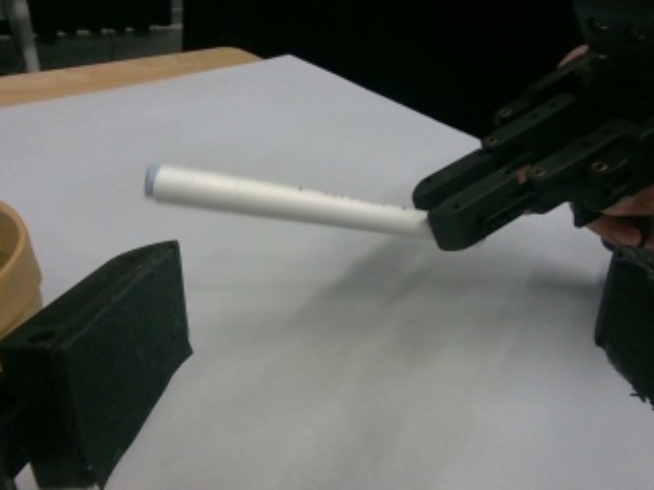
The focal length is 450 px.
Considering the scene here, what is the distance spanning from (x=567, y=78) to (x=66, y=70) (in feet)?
1.540

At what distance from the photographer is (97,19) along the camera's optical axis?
2.130 meters

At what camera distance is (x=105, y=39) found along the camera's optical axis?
2.166 m

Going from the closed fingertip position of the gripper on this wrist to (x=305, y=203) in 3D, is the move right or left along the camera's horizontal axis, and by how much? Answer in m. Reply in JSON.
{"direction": "left", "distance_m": 0.023}

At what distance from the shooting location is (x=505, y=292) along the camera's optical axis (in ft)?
0.974

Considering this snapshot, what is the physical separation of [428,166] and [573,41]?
2.383 feet

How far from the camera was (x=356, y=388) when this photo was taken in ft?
0.707

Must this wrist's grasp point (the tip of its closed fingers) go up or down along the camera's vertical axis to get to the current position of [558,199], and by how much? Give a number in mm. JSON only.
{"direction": "up", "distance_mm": 27}

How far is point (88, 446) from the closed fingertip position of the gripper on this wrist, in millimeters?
72

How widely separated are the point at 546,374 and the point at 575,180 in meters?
0.126

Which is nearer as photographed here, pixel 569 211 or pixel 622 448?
pixel 622 448

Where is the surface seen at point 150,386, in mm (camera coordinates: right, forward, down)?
(-31, 79, 25)

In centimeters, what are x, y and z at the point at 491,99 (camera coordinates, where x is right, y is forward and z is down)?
(39.2, 103.4, -34.8)

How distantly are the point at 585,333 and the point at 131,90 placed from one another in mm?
424

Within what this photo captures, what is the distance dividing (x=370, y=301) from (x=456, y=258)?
88 mm

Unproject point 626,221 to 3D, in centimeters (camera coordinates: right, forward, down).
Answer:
(15.4, 21.9, -1.2)

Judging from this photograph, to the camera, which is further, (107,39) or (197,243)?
(107,39)

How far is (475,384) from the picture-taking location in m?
0.232

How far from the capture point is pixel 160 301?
8.2 centimetres

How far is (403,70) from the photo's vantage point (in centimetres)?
114.9

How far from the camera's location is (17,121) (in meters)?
0.337

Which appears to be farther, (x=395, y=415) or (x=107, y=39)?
(x=107, y=39)

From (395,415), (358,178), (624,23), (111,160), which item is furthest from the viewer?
(358,178)

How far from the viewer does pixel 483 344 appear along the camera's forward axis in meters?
0.256

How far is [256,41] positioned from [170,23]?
138.3cm

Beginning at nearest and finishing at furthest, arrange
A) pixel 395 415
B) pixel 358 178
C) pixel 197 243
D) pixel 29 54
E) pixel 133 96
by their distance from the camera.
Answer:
pixel 395 415, pixel 197 243, pixel 358 178, pixel 133 96, pixel 29 54

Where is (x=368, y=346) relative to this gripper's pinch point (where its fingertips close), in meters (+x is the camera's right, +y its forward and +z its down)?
(0.007, 0.125, 0.047)
